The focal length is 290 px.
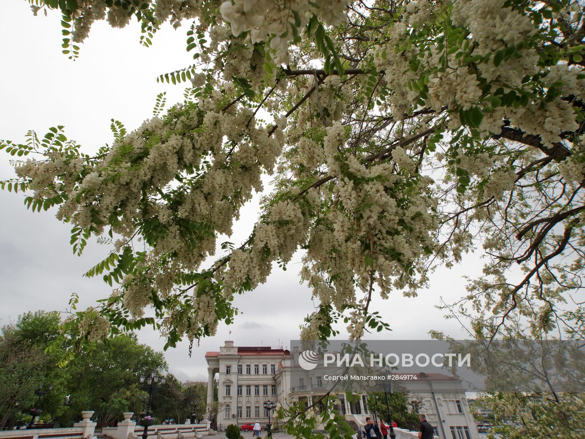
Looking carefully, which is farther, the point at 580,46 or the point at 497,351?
the point at 497,351

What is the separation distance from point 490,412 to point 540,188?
217 inches

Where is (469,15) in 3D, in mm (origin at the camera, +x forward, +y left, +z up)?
(2014, -1211, 1393)

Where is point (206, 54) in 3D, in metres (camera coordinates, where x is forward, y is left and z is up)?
(2.96, 0.87, 1.67)

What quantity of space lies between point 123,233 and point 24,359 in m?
28.2

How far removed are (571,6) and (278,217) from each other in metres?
4.44

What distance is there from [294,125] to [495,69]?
4.68 m

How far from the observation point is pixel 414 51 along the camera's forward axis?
3.16 metres

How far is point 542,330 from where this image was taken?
7813 mm

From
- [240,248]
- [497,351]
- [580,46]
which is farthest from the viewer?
[497,351]

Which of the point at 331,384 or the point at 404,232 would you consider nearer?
the point at 404,232

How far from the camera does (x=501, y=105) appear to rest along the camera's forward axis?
1960 millimetres

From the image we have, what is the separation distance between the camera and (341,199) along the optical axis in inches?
116

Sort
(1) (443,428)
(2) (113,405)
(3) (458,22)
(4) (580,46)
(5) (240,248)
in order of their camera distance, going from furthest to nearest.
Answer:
(2) (113,405)
(1) (443,428)
(5) (240,248)
(3) (458,22)
(4) (580,46)

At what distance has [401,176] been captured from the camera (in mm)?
3413

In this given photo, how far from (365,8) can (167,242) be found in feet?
21.3

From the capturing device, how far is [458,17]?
234 centimetres

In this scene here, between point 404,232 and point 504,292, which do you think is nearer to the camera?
point 404,232

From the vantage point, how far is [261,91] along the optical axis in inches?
153

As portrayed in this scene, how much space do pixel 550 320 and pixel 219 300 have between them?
894cm

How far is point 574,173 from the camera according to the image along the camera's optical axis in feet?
13.5

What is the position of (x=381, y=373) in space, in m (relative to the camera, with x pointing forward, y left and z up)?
(3.31, -0.99, -1.73)

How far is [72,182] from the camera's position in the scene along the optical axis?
128 inches
